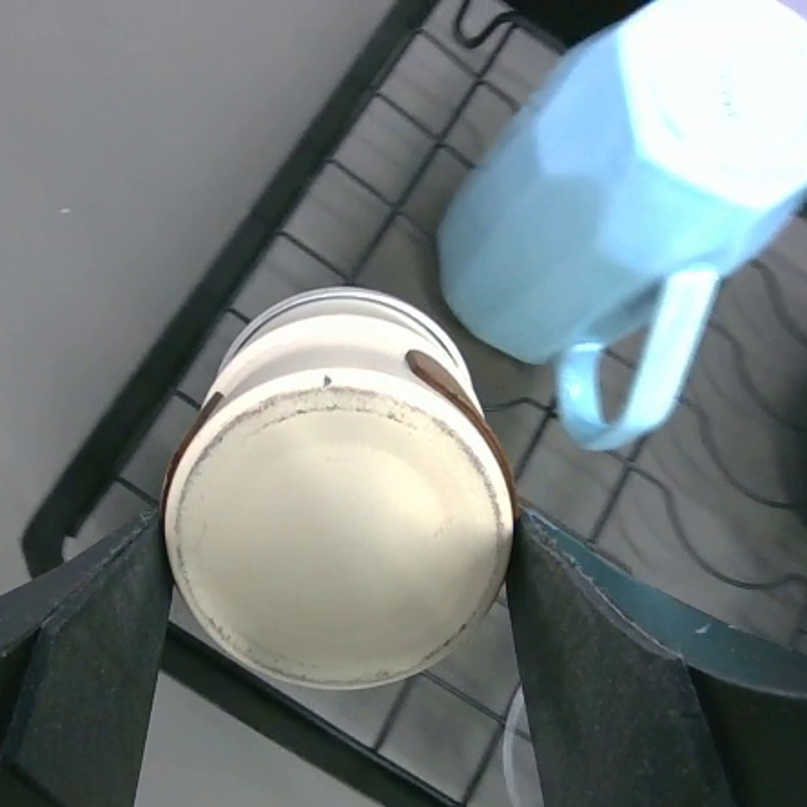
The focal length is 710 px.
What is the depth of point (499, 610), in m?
0.261
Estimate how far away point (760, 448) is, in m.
0.281
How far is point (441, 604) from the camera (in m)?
0.136
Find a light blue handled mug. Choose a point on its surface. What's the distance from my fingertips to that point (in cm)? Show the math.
Where the fingertips would meet: pixel (338, 527), depth ≈ 14.9 cm
Light blue handled mug: pixel (633, 173), depth ≈ 16.8 cm
Forward = object depth - fingertip depth = 16.8 - 14.9 = 1.9 cm
Right of the fingertips ≈ 7.1 cm
Down from the fingertips ≈ -8.2 cm
Straight-line distance = √(forward² + right² + down²) = √(1.9² + 7.1² + (-8.2)²) = 11.0 cm
